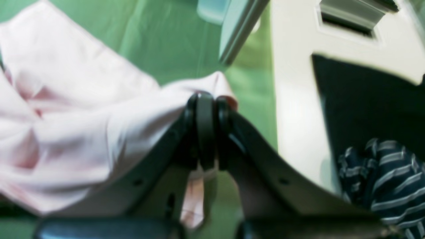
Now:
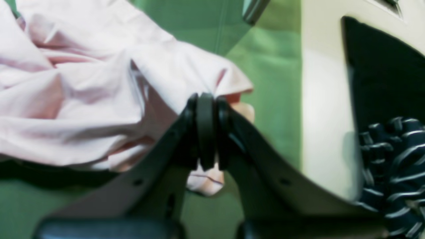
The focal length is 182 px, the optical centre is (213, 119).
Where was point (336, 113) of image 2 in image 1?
[312, 143]
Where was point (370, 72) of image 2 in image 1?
[342, 101]
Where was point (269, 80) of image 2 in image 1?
hidden
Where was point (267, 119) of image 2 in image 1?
hidden
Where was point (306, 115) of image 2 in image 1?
[283, 146]
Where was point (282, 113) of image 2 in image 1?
hidden
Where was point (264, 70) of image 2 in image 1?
[240, 107]
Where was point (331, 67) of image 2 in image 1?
[304, 99]
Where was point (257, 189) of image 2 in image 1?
on the gripper
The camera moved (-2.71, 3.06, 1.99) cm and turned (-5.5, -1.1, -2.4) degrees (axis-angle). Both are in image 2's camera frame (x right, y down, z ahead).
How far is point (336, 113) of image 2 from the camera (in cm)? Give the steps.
Match in image 1: (312, 143)
Lens distortion: small
Without the rotation = (312, 143) rotated by (5.5, 1.1, 2.4) degrees = (315, 130)
Parallax in x = 315 - 336 = -21 px
Pixels from centre = 315 - 213 = 102 px
Depth = (focal length × move right - pixels from centre × move ahead) / parallax = (182 × (-2.71) - 102 × 1.99) / (-21) = (-493.22 - 202.98) / (-21) = -696.2 / (-21) = 33.2 cm
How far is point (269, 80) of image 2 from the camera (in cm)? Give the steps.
Match in image 1: hidden, so can't triangulate
Depth ≈ 29.9 cm
